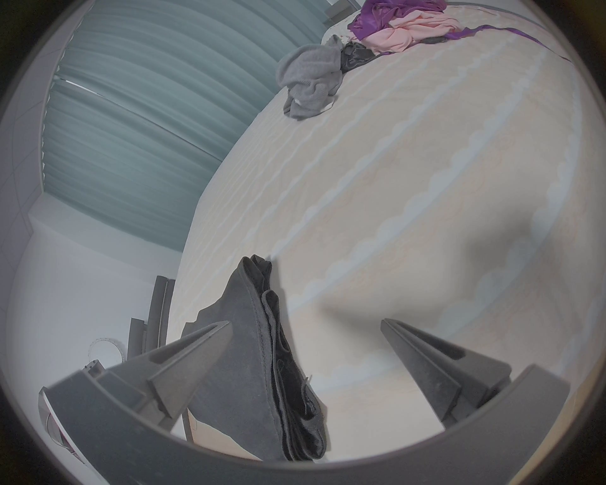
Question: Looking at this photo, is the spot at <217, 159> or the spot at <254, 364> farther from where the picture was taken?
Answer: In this photo, of the spot at <217, 159> and the spot at <254, 364>, the more distant one is the spot at <217, 159>.

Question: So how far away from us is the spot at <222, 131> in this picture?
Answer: The spot at <222, 131> sits 1187 mm from the camera.

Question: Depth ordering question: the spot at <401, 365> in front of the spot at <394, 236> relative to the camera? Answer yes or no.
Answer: Yes.

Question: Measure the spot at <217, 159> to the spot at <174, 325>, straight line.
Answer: A string stretched from the spot at <217, 159> to the spot at <174, 325> would measure 1438 mm.

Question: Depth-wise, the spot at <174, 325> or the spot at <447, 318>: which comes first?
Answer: Of the spot at <174, 325> and the spot at <447, 318>, the shallower in depth is the spot at <447, 318>.

